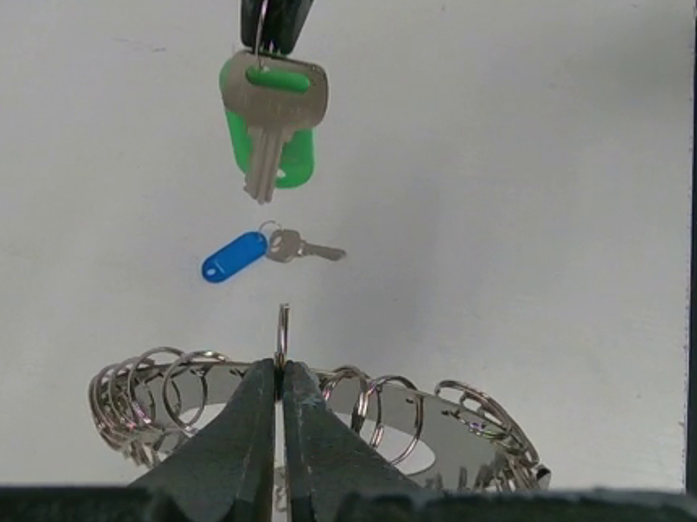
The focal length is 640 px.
width (the green-tagged key near (276, 98)): 2.4 cm
the green-tagged key near (276, 98) distance from viewpoint: 14.8 cm
foreground pick, the blue tag near (243, 248) vs the green tag near (299, 154): The green tag
